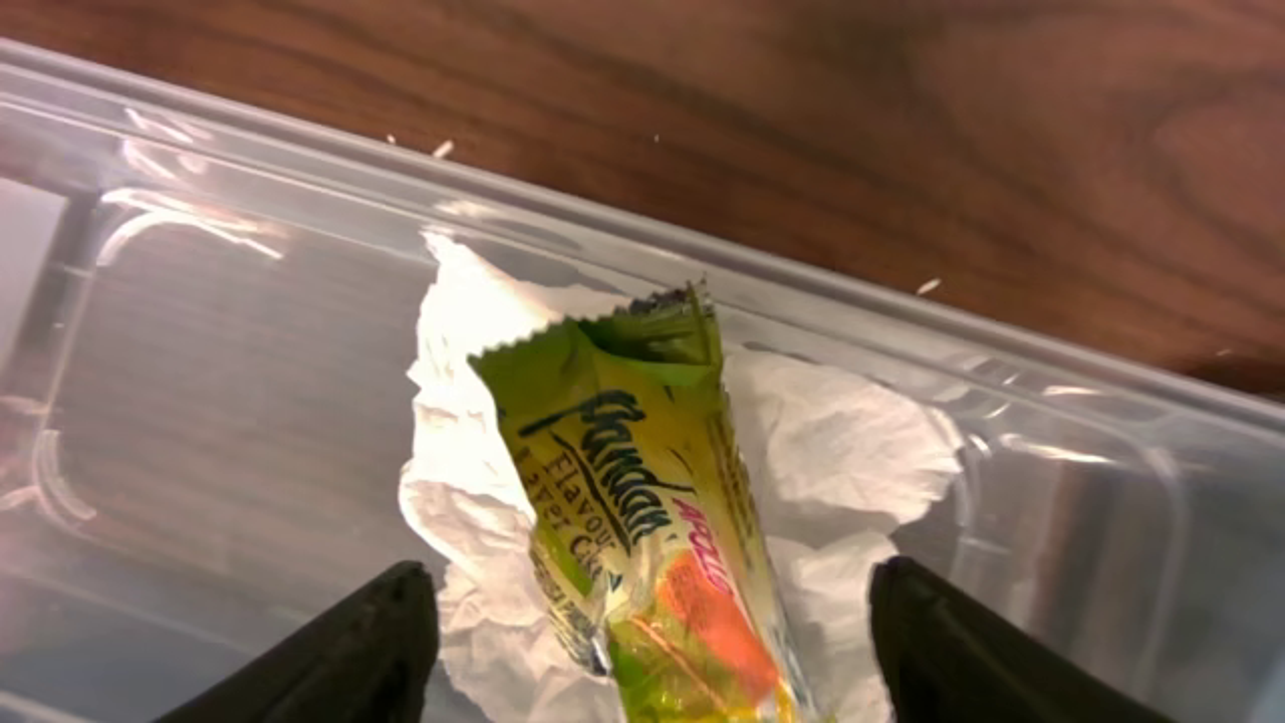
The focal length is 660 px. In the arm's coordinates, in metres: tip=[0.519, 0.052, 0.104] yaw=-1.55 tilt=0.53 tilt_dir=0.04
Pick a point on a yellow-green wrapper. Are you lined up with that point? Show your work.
Yellow-green wrapper: at (649, 551)
Where the gripper would land: (645, 532)
Offset right in the picture ~ 0.001 m
Offset up in the picture ~ -0.004 m
Picture right, in the arm's axes = (cos(yaw), sin(yaw)) = (cos(-1.55), sin(-1.55)) = (0.021, -1.000)
Picture up, in the arm's axes = (-sin(yaw), cos(yaw)) = (1.000, 0.021)
Move = offset right * picture right + offset up * picture up = 0.001 * (0.021, -1.000) + (-0.004) * (1.000, 0.021) = (-0.004, -0.001) m
Target = tip + move = (0.519, 0.052) + (-0.004, -0.001) = (0.515, 0.051) m
Distance to move = sqrt((-0.004)**2 + (-0.001)**2) = 0.004 m
Lined up (within 0.02 m)? 0.004 < 0.02, so yes
